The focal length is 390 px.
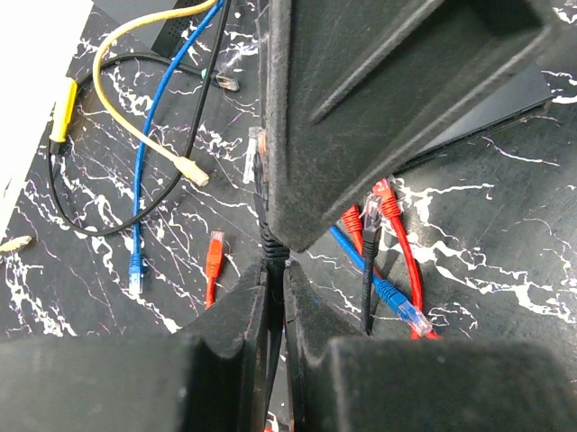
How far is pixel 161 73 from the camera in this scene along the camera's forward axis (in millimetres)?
436

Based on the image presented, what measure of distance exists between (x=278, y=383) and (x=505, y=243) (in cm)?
20.8

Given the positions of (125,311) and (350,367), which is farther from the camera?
(125,311)

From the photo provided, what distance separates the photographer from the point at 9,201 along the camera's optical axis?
56.9 centimetres

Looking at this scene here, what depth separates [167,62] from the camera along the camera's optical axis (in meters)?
0.421

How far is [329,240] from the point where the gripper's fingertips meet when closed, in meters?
0.173

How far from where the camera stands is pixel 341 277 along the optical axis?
0.310 m

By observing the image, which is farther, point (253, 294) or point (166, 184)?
point (166, 184)

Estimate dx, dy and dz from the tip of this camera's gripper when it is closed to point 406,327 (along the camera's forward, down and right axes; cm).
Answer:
(13.3, 6.1, 9.0)

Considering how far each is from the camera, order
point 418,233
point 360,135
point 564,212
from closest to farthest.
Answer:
point 360,135 < point 564,212 < point 418,233

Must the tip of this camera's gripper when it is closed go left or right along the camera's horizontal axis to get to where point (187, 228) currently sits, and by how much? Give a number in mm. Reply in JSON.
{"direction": "left", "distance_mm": 97}

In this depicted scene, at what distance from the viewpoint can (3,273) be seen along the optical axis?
0.560 m

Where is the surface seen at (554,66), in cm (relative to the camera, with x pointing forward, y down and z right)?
(25.5, -9.8, 17.4)

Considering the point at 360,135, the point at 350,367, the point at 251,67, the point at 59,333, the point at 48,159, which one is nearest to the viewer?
the point at 350,367

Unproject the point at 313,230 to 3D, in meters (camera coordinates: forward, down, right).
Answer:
(0.106, 0.004, 0.007)

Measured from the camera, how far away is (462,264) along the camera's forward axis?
26.9 centimetres

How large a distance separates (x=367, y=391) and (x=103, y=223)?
485 millimetres

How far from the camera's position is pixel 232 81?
0.372 metres

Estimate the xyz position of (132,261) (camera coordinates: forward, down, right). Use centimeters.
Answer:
(41.5, 4.9, -16.8)

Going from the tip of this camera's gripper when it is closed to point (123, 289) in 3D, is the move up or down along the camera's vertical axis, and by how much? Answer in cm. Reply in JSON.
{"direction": "down", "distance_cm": 6.3}

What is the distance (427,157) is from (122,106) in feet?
1.186

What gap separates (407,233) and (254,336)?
23.2cm

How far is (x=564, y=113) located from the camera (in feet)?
0.819

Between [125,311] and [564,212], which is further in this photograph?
[125,311]

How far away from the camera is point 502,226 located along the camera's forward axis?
26.0 cm

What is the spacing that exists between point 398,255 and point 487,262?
0.060 metres

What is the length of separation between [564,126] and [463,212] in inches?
3.17
